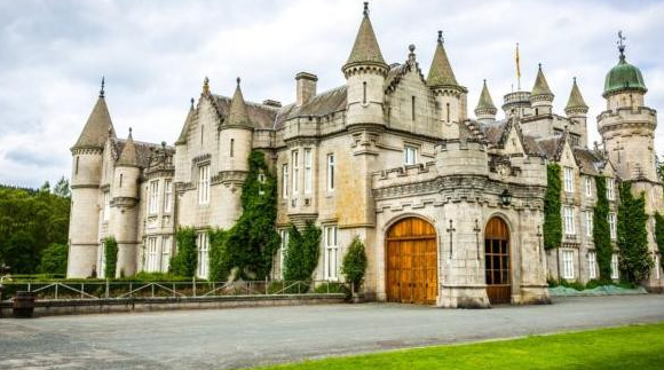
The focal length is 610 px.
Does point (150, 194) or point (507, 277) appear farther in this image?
point (150, 194)

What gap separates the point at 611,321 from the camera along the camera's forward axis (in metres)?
17.8

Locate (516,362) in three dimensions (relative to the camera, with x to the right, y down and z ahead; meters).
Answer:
(2.98, 2.86, 9.86)

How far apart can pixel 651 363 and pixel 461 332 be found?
17.7 ft

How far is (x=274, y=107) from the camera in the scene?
40.2 metres

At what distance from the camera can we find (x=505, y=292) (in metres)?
27.2

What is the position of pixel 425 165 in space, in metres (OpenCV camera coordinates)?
(4.06, -0.85, 26.69)

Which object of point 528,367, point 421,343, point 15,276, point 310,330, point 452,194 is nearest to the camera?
point 528,367

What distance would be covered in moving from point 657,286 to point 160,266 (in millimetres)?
36588

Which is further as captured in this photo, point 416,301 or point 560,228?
point 560,228

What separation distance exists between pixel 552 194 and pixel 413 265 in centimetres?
1829

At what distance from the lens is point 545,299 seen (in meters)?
27.4

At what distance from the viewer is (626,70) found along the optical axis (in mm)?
50198

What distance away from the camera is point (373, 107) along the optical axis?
96.2ft

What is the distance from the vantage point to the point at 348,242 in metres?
29.7

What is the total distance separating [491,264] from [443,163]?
517 centimetres

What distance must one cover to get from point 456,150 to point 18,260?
57.8m

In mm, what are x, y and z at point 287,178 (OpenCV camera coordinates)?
(-2384, -374, 33333)

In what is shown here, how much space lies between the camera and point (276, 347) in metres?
12.0

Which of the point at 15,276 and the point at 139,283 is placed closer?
the point at 139,283

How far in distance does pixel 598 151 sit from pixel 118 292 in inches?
1598

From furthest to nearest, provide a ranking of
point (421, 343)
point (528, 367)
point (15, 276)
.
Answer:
1. point (15, 276)
2. point (421, 343)
3. point (528, 367)

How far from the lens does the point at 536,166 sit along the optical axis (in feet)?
93.3
